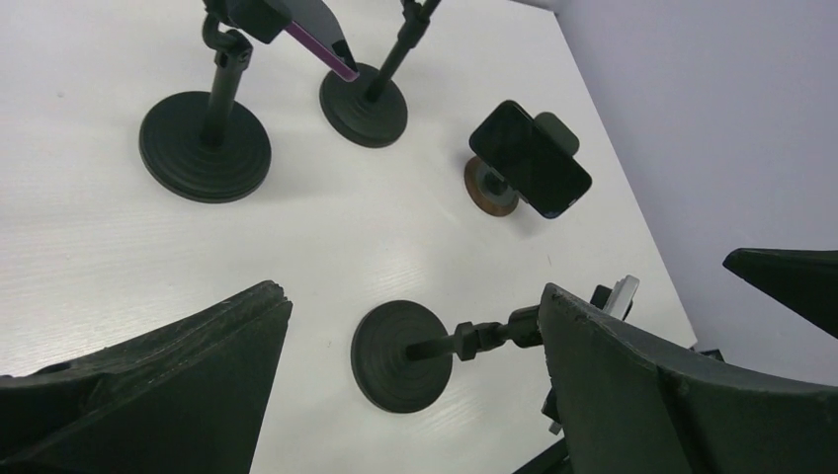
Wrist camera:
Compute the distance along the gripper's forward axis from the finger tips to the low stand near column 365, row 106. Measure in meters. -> about 0.359 meters
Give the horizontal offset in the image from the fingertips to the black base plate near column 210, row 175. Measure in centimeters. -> left: 19.2 centimeters
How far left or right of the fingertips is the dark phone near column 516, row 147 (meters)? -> right: 0.110 meters
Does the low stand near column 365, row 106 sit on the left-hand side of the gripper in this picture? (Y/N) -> Y
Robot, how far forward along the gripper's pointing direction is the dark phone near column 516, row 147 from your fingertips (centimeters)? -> about 33.0 centimeters
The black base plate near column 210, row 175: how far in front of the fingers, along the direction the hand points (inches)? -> about 8.2 inches
